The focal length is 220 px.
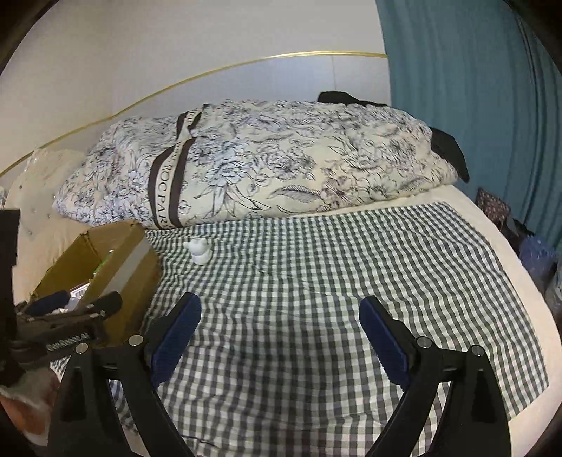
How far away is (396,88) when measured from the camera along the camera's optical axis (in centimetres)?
91.0

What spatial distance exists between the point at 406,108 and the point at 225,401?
148.5 cm

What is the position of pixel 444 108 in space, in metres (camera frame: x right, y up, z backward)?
(1.031, 0.810, -0.894)

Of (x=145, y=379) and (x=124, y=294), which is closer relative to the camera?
(x=145, y=379)

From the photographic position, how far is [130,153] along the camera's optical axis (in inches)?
23.83

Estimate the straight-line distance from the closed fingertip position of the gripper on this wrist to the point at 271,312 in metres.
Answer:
0.21

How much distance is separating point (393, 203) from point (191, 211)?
21.77 inches

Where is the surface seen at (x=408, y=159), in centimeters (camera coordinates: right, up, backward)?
(39.2, 23.7, -55.3)

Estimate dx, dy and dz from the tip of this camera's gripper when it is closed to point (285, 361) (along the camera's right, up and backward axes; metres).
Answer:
(0.004, -0.130, -0.126)

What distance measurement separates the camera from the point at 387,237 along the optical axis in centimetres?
42.1

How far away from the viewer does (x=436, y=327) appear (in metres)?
0.24

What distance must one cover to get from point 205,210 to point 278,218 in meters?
0.20

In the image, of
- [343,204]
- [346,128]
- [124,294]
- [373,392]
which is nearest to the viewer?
[373,392]

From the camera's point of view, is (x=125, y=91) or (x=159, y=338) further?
(x=125, y=91)

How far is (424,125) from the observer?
634 millimetres

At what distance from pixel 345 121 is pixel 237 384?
0.77 metres

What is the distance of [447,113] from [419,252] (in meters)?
1.25

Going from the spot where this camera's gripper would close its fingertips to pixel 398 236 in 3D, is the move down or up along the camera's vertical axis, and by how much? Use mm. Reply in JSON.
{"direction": "up", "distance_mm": 36}

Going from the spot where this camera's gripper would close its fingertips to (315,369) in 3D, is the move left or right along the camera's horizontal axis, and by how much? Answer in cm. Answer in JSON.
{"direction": "right", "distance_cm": 4.3}

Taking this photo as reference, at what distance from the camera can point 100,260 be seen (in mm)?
418

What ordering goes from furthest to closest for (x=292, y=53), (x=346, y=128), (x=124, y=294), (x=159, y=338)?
(x=292, y=53) > (x=346, y=128) > (x=124, y=294) > (x=159, y=338)

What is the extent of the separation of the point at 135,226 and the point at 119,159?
56.4 cm

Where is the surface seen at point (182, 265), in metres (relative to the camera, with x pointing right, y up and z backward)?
(-0.225, -0.066, -0.458)

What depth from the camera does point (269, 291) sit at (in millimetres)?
369

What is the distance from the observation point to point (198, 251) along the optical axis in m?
0.44

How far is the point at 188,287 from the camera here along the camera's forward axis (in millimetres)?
393

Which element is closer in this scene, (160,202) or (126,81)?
(160,202)
